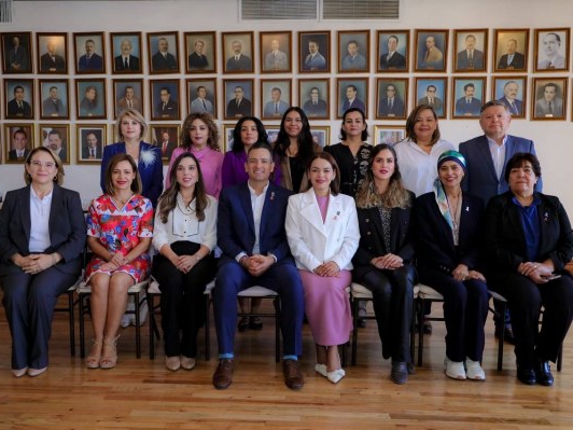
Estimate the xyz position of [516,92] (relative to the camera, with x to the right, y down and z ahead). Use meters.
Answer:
(2.47, -1.32, 5.55)

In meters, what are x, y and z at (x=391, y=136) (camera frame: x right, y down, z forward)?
(1.16, -0.87, 5.67)

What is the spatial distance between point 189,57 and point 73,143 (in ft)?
5.40

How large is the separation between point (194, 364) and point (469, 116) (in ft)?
13.2

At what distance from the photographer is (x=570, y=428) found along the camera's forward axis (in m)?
2.53

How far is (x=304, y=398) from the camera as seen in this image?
280 cm

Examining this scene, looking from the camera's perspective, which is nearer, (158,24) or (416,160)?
(416,160)

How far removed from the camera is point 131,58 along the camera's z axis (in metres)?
5.64

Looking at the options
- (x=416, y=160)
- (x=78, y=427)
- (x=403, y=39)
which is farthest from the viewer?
(x=403, y=39)

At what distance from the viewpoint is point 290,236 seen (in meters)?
3.33

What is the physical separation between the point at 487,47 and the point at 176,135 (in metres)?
3.52

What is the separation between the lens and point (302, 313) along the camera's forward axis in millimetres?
3091

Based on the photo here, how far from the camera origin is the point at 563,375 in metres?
3.18

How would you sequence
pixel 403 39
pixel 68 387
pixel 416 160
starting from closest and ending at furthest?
pixel 68 387, pixel 416 160, pixel 403 39

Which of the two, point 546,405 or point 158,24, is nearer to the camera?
point 546,405

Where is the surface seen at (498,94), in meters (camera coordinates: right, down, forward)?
(2.28, -1.30, 5.55)

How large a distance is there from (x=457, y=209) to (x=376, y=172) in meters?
0.58

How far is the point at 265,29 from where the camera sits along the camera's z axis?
5.55 metres

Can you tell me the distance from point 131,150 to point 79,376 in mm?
1735

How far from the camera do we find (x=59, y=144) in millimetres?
5775

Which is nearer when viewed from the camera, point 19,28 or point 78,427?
point 78,427

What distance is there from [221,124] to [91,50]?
167 cm

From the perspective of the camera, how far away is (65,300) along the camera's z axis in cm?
496
